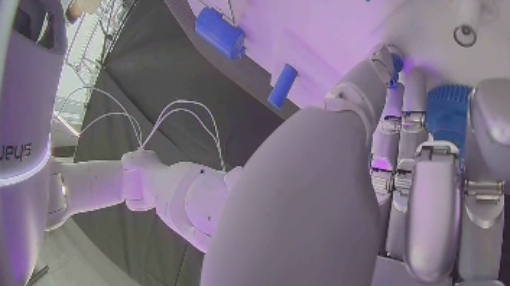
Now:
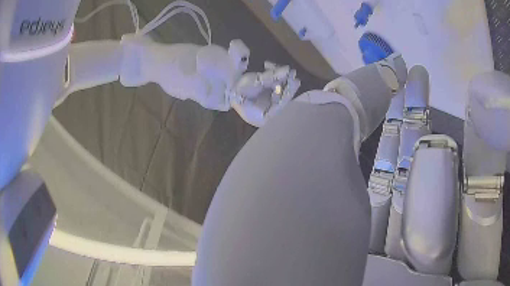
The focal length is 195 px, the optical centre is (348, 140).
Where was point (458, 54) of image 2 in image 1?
out of view
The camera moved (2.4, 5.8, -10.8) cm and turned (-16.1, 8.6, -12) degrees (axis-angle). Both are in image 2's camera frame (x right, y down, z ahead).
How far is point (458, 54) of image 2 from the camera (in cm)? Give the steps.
In image 1: out of view, so can't triangulate
Depth: about 14.9 cm
